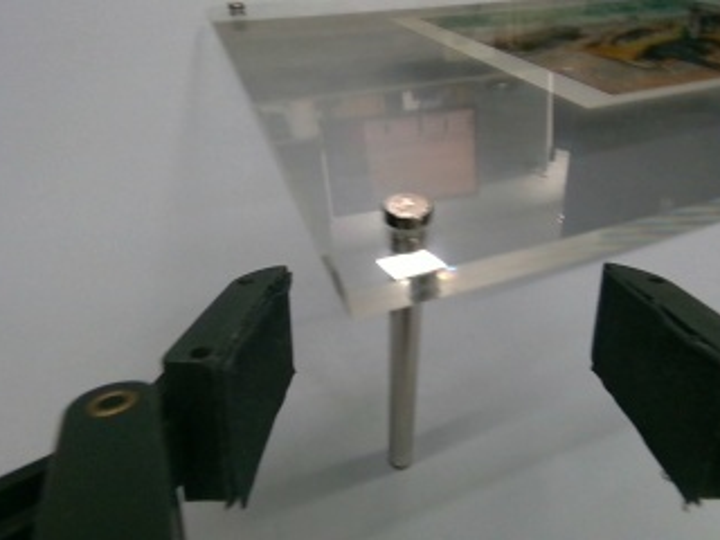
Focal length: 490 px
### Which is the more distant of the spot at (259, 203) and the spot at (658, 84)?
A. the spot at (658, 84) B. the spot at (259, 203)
B

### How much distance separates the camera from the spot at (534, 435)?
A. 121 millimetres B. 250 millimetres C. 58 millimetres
A

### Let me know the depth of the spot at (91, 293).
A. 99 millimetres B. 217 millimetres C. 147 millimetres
C

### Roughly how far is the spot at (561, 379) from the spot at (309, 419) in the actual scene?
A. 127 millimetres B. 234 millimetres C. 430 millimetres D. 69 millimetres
D

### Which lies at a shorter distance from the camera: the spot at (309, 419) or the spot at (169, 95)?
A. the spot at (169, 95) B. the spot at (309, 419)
B

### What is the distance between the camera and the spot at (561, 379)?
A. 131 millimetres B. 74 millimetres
A

